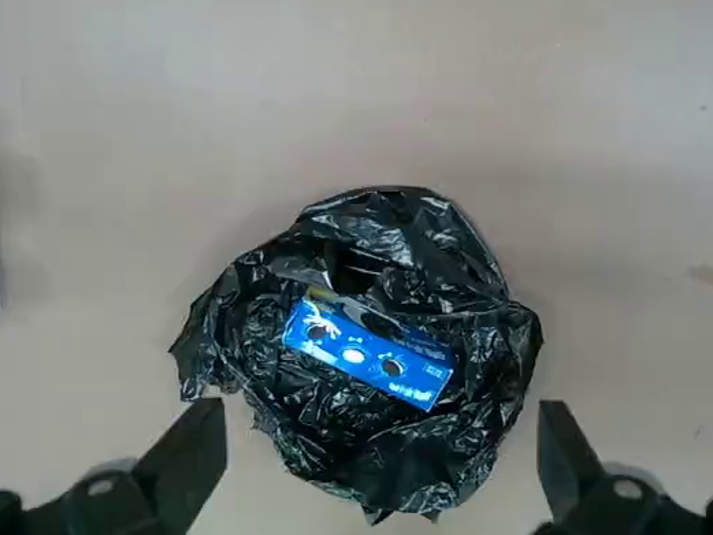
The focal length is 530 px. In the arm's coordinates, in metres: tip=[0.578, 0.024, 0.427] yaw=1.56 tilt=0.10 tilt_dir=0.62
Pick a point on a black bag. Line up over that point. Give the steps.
Black bag: at (397, 249)
Where the gripper would land: (388, 212)
Offset right in the image: about 0.008 m
Offset up in the image: about -0.031 m
Image right, in the arm's axes = (cos(yaw), sin(yaw)) = (cos(1.56), sin(1.56)) = (0.011, 1.000)
Image up, in the arm's axes = (-sin(yaw), cos(yaw)) = (-1.000, 0.011)
Move = offset right * image right + offset up * image up = 0.008 * (0.011, 1.000) + (-0.031) * (-1.000, 0.011) = (0.031, 0.008) m
Target = tip + move = (0.578, 0.024) + (0.031, 0.008) = (0.609, 0.032) m
Length of the move = sqrt(0.031^2 + 0.008^2) = 0.032 m
Lined up before moving (within 0.02 m)? 0.032 >= 0.02, so no
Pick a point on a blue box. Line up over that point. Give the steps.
Blue box: at (405, 364)
Where the gripper would land: (388, 212)
Offset right in the image: about 0.015 m
Offset up in the image: about -0.164 m
Image right, in the arm's axes = (cos(yaw), sin(yaw)) = (cos(1.56), sin(1.56)) = (0.011, 1.000)
Image up, in the arm's axes = (-sin(yaw), cos(yaw)) = (-1.000, 0.011)
Move = offset right * image right + offset up * image up = 0.015 * (0.011, 1.000) + (-0.164) * (-1.000, 0.011) = (0.164, 0.013) m
Target = tip + move = (0.578, 0.024) + (0.164, 0.013) = (0.742, 0.037) m
Length of the move = sqrt(0.164^2 + 0.013^2) = 0.165 m
Lined up before moving (within 0.02 m)? 0.165 >= 0.02, so no
